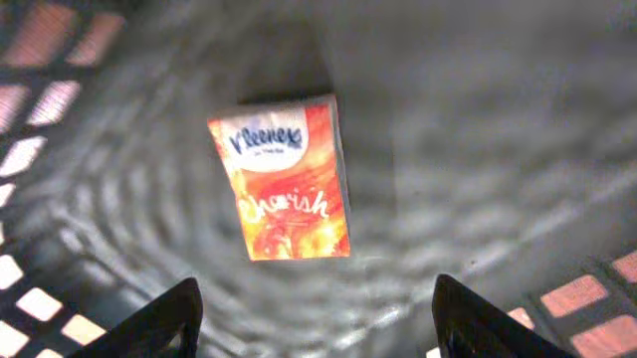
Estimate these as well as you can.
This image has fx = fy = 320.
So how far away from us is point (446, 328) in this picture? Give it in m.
0.085
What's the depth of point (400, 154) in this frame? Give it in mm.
159
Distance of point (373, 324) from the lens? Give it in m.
0.206
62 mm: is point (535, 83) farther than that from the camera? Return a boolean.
True
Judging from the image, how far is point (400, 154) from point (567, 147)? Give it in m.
0.078
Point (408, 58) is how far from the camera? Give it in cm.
14.0
